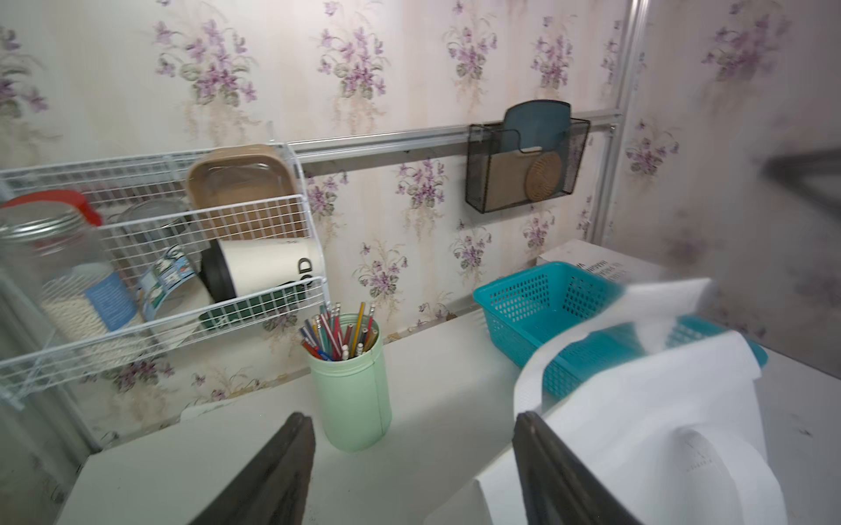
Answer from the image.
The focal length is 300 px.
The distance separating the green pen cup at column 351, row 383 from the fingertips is 315 mm.
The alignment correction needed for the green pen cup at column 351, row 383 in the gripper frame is 82 mm left and 220 mm down.
